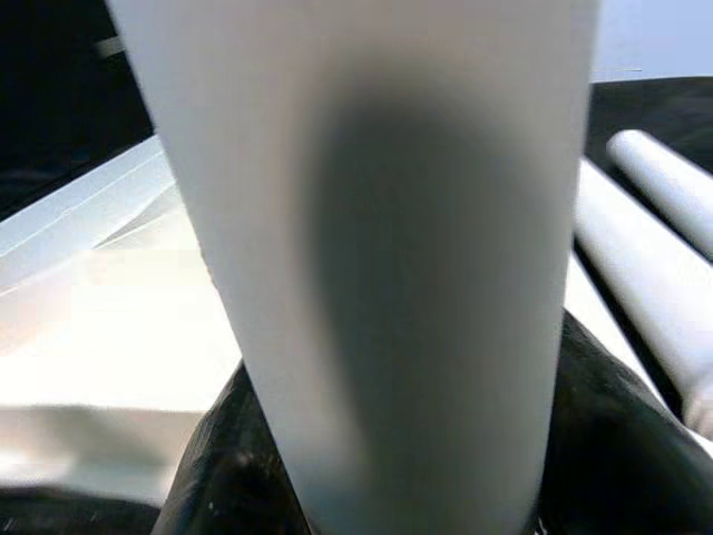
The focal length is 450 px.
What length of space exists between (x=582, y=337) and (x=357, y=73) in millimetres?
51

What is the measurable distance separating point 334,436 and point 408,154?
0.035 meters

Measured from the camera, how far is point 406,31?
1.59 inches

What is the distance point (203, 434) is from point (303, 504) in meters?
0.017

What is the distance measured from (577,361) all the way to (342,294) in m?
0.036

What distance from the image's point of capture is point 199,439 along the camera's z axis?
0.060 meters

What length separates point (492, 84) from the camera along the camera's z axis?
1.69 inches

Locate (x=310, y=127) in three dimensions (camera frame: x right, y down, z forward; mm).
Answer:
(-4, -13, 43)

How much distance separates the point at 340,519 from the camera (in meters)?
0.060

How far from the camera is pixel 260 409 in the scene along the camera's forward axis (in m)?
0.062

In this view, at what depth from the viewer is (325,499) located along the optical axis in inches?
2.36

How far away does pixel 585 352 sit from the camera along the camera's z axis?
0.211ft

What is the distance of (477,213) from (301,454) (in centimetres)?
3.8

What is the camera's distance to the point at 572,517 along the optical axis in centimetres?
6.1

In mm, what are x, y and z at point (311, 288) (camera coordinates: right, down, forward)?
(-5, 3, 52)

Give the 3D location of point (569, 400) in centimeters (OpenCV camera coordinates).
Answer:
(2.9, 1.9, 6.1)

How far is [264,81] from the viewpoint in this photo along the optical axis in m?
0.042

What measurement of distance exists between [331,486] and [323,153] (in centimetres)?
4.3
